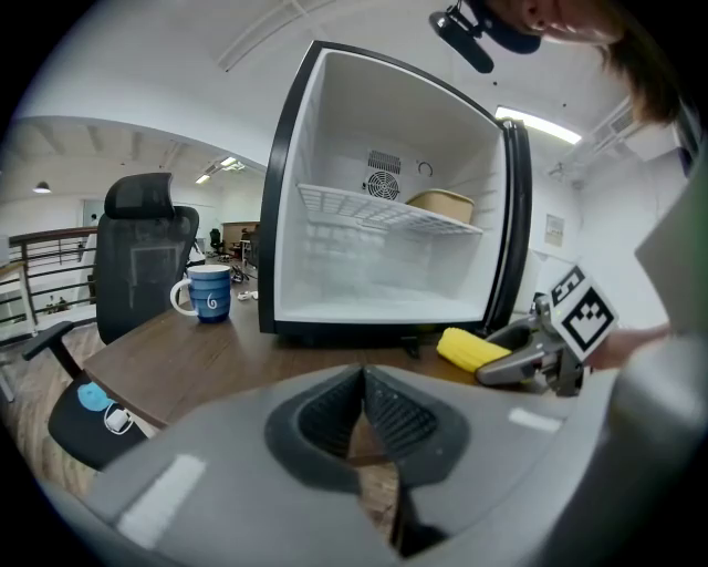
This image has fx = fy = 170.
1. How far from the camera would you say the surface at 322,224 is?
Approx. 38.5 centimeters.
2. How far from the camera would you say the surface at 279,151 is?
Approx. 15.7 centimeters.
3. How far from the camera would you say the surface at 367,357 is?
Approx. 22.8 centimeters.
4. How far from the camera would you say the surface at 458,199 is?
Approx. 26.1 centimeters.
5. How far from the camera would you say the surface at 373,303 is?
Approx. 29.4 centimeters.
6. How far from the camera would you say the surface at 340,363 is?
Approx. 20.8 centimeters.
